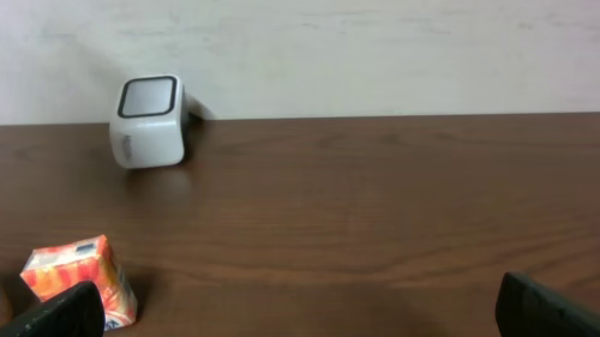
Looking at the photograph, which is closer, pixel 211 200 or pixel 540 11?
pixel 211 200

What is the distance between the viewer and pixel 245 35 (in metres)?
0.560

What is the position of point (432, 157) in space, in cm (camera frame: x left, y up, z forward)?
(-16.7, 1.4, 49.3)

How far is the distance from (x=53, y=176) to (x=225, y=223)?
263mm

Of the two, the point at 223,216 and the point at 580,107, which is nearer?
the point at 223,216

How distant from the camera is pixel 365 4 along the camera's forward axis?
532 millimetres

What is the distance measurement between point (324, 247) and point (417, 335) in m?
0.113

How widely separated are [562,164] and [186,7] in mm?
528

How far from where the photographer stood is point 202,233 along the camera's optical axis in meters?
0.384

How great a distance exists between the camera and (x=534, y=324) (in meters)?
0.084

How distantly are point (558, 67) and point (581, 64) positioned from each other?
0.100 ft

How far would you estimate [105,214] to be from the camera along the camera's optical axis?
41.9 cm

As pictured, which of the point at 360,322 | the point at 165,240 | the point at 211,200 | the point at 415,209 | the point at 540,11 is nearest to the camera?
the point at 360,322

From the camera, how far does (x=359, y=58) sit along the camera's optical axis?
0.568 metres

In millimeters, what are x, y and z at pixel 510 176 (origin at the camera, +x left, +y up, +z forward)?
(-241, -10, 447)

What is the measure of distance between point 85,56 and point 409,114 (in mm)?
508

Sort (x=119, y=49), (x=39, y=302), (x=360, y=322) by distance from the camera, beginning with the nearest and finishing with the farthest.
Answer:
(x=360, y=322)
(x=39, y=302)
(x=119, y=49)

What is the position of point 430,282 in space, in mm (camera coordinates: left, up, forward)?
(-106, -93, 318)

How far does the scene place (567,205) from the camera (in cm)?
39.7

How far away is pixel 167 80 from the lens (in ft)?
1.693

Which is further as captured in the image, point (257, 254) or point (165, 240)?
point (165, 240)

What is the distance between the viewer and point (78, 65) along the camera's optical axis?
598 mm

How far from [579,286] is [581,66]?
397mm
